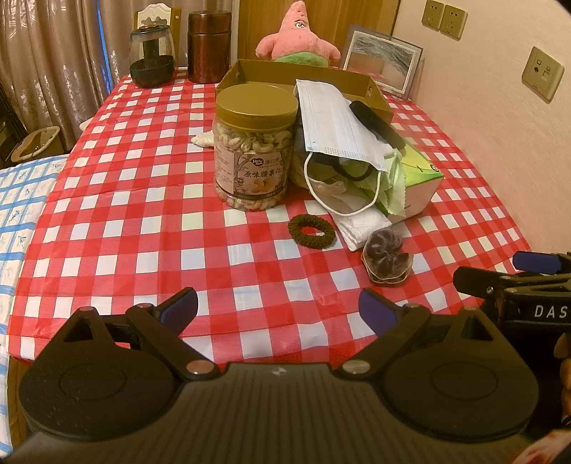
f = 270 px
Can you work out the 3D position of the cashew jar relative to the camera? Please use x right, y down, z forward and give the numbers in millimeters. -> (-23, -106, 247)
Estimate the offset from the camera to the brown canister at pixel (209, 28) in millimeters, expressed along x right, y down, z forward. -> (-163, -466, 483)
